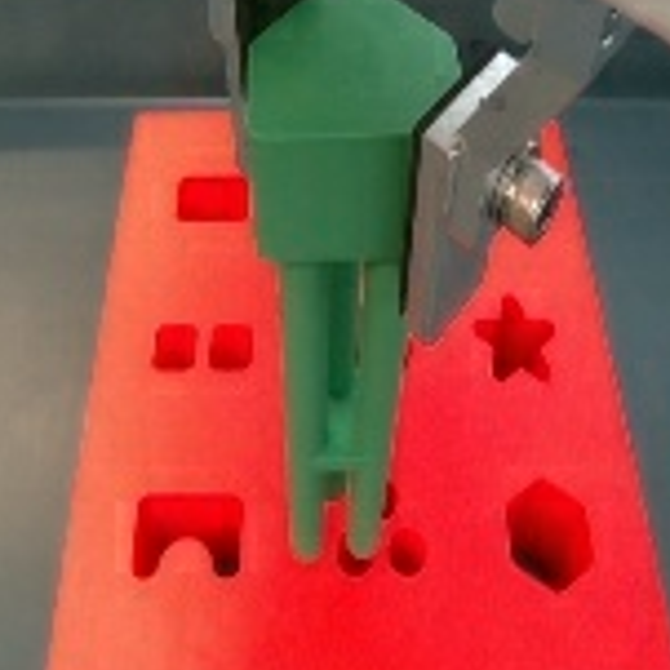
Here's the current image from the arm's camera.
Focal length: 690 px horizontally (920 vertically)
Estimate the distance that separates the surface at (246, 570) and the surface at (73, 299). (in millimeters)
Approximately 177 millimeters.

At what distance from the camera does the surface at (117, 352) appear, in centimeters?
About 30.1 centimeters.

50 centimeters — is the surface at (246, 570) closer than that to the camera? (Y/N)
Y.

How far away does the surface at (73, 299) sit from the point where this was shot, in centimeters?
Maybe 37.3 centimeters.

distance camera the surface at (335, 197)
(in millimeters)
Estimated at 128 millimeters.

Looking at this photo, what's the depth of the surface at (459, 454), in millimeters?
About 285 millimeters from the camera.

